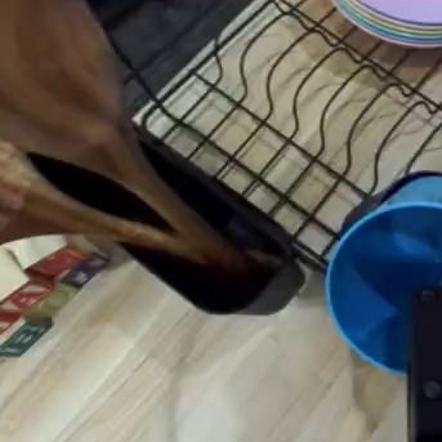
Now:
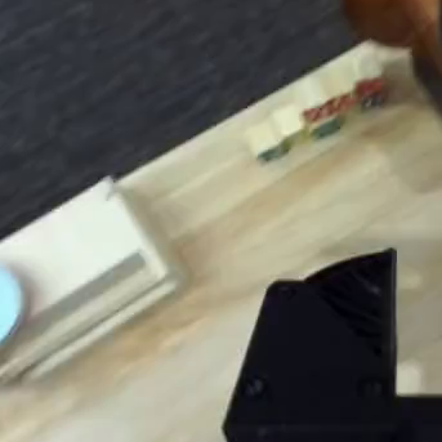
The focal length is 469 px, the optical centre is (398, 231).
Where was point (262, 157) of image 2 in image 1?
out of view
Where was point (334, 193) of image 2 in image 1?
[66, 425]
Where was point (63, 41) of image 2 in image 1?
out of view
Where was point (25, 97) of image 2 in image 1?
out of view
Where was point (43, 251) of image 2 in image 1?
out of view
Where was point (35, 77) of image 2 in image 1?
out of view
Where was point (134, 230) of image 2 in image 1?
out of view
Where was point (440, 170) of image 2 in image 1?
[212, 330]
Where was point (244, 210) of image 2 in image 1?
out of view
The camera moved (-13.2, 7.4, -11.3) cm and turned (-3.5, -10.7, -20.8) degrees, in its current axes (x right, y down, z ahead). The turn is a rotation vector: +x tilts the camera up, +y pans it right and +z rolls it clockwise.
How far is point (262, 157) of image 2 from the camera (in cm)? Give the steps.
Match in image 1: out of view, so can't triangulate
Estimated depth ≈ 47.9 cm
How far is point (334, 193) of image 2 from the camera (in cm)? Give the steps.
Match in image 1: (66, 425)
Lens distortion: small
Without the rotation = (66, 425) rotated by (3.5, 10.7, 20.8) degrees = (151, 275)
Parallax in x = 151 - 334 = -183 px
Pixels from centre = 151 - 398 = -247 px
Depth = (focal length * move right - pixels from centre * move ahead) / parallax = (469 * (-13.2) - (-247) * (-11.3)) / (-183) = (-6190.8 - 2791.1) / (-183) = -8981.9 / (-183) = 49.1 cm
